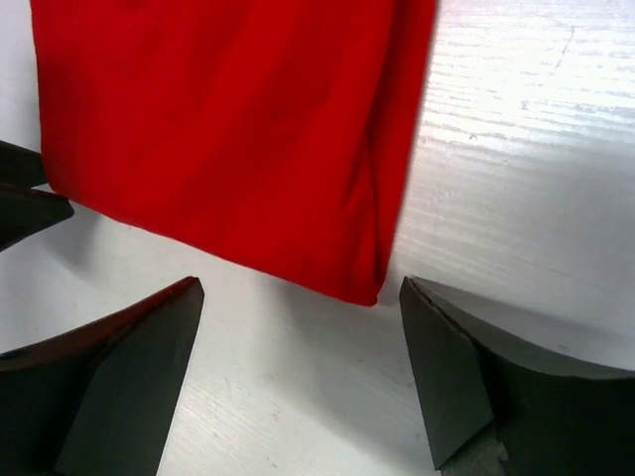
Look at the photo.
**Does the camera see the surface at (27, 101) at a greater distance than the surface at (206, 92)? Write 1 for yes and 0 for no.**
1

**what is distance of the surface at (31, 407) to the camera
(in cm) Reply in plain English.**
The depth of the surface at (31, 407) is 6.2 cm.

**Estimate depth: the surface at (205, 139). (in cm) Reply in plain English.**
Relative to the camera, the surface at (205, 139) sits at a depth of 18.1 cm.

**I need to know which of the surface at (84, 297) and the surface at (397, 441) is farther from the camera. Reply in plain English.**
Of the surface at (84, 297) and the surface at (397, 441), the more distant from the viewpoint is the surface at (84, 297).

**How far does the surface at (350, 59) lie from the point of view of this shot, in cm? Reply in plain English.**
From the viewpoint of this photo, the surface at (350, 59) is 14.1 cm away.

